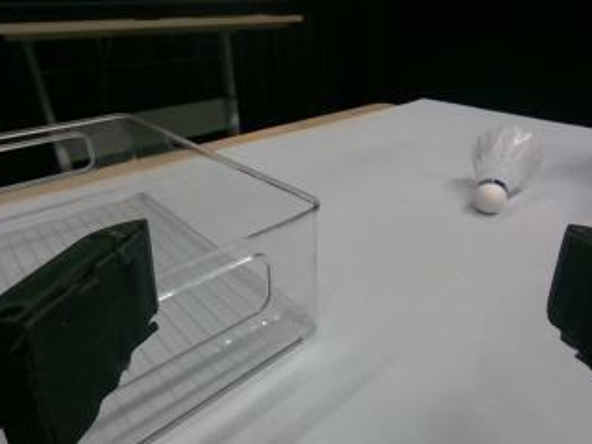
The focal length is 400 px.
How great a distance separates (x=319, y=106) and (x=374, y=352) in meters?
2.368

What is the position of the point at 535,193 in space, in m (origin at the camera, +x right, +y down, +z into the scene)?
(0.226, -0.027, 0.366)

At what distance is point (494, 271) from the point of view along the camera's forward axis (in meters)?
0.262

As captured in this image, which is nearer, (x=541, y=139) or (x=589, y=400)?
(x=589, y=400)

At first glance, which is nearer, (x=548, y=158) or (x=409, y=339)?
(x=409, y=339)

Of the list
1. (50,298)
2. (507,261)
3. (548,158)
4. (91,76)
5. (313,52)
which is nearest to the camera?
(50,298)

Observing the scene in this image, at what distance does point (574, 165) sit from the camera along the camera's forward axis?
42.5 centimetres

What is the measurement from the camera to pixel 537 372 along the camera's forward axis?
188mm

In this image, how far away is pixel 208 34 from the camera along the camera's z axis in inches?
71.22

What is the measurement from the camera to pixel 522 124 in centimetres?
57.5

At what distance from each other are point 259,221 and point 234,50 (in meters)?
2.005

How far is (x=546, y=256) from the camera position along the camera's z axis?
0.905 feet

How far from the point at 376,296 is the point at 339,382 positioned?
0.068m

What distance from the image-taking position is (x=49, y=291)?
0.212 feet

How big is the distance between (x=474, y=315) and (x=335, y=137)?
357 mm

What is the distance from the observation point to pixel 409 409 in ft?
0.569

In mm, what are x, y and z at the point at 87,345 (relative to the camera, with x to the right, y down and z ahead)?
(-36, 21, 70)
